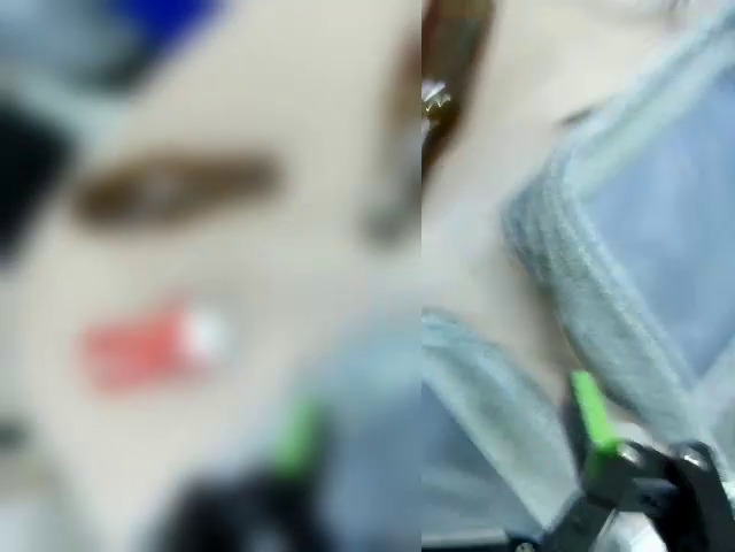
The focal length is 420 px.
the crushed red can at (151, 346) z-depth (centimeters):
30.9
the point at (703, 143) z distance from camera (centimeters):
23.2
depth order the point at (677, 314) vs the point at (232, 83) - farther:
point at (232, 83)
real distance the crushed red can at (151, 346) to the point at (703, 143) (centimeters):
47.1
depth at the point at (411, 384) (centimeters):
27.2
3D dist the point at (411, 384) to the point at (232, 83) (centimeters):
28.8
